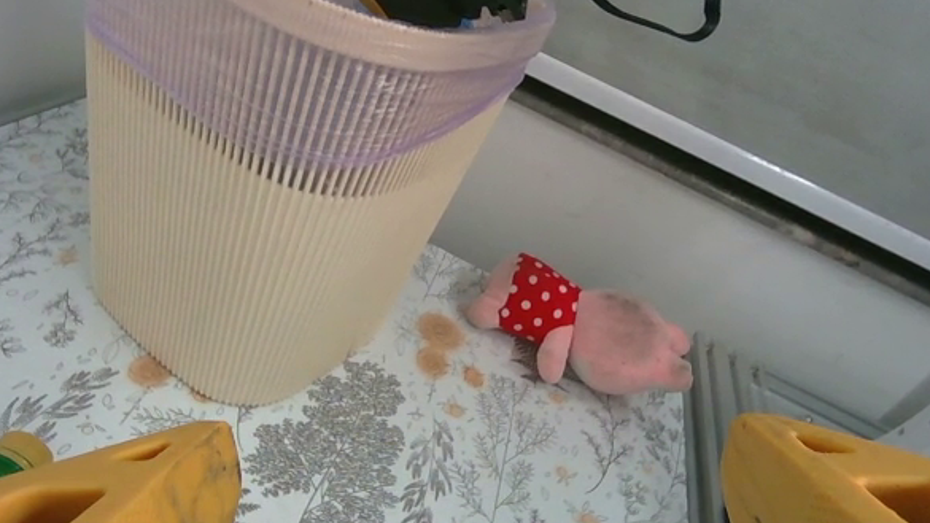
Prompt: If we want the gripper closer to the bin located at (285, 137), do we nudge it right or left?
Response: left

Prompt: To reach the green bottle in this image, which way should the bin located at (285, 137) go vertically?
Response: down

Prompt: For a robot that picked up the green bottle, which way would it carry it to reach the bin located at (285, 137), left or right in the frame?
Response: right

